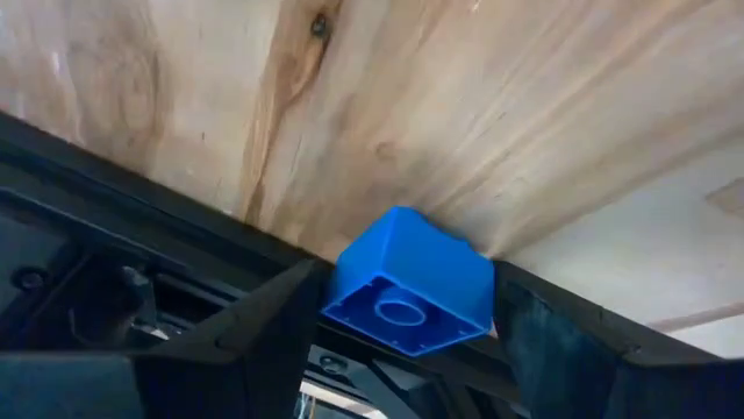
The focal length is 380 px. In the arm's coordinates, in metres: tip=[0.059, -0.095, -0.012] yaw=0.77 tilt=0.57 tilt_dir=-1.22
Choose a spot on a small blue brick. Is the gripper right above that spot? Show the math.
Small blue brick: at (412, 284)
Spot straight below the gripper: (409, 278)
Error right in the image ≈ 0.003 m
Error up in the image ≈ 0.018 m
Image right, in the arm's axes = (cos(yaw), sin(yaw)) = (cos(0.77), sin(0.77)) = (0.718, 0.696)
Image up, in the arm's axes = (-sin(yaw), cos(yaw)) = (-0.696, 0.718)
Move = error right * image right + error up * image up = 0.003 * (0.718, 0.696) + 0.018 * (-0.696, 0.718) = (-0.010, 0.015) m
New position = tip + move = (0.059, -0.095) + (-0.010, 0.015) = (0.049, -0.080) m
Length of the move = sqrt((-0.010)^2 + 0.015^2) = 0.018 m
Lined up (within 0.02 m)? 0.018 < 0.02, so yes
